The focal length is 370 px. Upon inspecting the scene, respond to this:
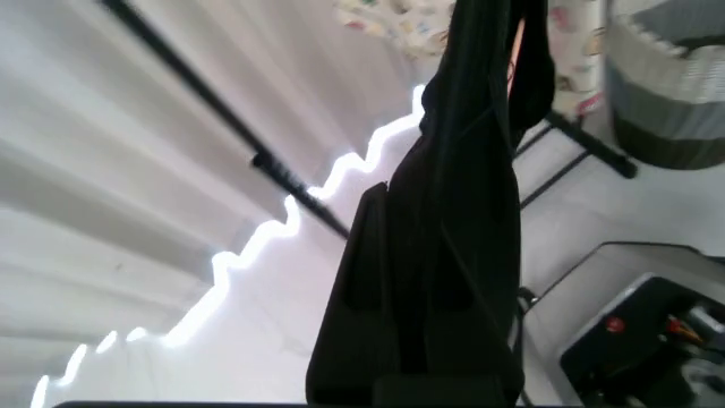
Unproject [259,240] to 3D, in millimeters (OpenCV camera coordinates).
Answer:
(-378, 137, 1395)

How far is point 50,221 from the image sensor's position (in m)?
0.959

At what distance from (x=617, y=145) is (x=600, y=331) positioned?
62.4 centimetres

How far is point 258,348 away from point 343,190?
62.1 cm

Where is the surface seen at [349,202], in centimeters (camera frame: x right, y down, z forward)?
(-3.8, -0.9, 135.3)

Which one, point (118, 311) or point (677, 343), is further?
point (118, 311)

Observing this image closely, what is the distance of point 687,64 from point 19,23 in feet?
4.193

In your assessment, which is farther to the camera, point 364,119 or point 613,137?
point 364,119

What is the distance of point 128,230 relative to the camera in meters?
1.124

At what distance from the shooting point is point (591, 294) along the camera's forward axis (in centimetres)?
75.8

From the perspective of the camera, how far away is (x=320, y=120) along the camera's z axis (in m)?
1.244

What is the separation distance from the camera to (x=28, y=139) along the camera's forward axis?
0.836 meters

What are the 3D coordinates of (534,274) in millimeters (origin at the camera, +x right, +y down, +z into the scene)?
(498, 200, 1048)

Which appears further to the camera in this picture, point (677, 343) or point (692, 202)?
point (692, 202)

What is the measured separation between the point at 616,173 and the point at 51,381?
2.161 m

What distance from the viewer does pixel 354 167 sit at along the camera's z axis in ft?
4.581

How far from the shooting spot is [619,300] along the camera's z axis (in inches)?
28.73

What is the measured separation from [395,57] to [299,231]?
700mm

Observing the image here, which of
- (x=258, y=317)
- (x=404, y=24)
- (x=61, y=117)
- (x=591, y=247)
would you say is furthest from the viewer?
(x=258, y=317)

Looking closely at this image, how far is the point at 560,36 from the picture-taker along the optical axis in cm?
50.1

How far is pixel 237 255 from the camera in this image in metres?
1.405

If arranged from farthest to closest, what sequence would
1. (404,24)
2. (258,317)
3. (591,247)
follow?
1. (258,317)
2. (591,247)
3. (404,24)

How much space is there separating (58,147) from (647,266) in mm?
1340
